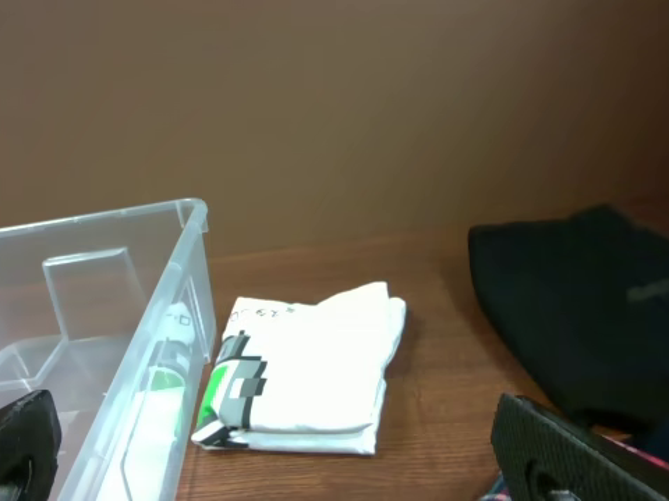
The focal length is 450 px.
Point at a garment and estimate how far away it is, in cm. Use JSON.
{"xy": [293, 401], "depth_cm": 31.8}
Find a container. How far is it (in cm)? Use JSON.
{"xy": [60, 305], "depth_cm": 48.2}
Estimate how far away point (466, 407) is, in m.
0.33
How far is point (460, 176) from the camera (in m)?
0.57
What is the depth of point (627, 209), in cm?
56.2
